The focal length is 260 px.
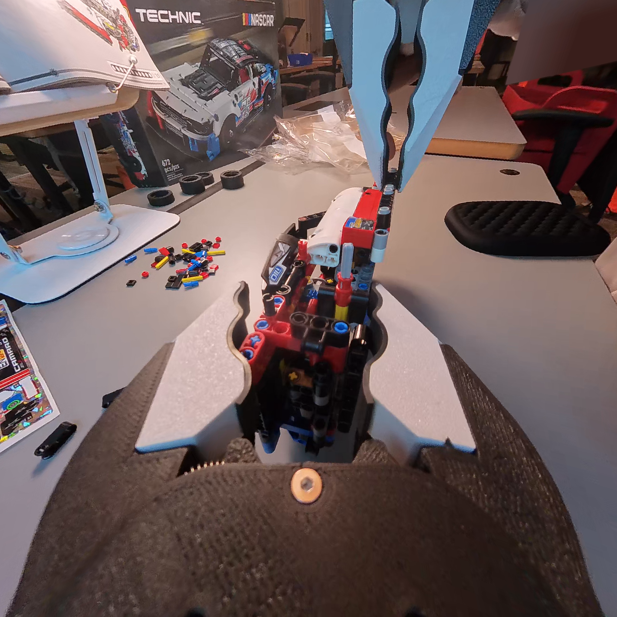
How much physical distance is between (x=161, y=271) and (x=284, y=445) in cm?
26.1

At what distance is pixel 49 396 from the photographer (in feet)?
0.676

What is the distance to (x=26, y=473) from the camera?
16.8cm

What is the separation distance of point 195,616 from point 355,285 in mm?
121

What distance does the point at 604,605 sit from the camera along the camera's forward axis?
0.124 meters

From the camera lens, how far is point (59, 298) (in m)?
0.291

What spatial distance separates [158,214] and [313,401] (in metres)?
0.445

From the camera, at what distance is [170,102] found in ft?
1.541

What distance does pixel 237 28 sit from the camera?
0.515 meters

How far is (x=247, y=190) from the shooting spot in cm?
50.3

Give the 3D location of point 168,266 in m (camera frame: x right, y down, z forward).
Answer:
(-0.178, -0.053, 0.329)

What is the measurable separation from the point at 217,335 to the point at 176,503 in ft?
0.177

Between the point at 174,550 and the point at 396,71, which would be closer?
the point at 174,550

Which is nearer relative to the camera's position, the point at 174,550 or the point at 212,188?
the point at 174,550

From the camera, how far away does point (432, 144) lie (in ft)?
2.026

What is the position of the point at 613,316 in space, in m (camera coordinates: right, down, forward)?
(0.298, 0.008, 0.252)

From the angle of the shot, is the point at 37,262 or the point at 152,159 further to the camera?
the point at 152,159
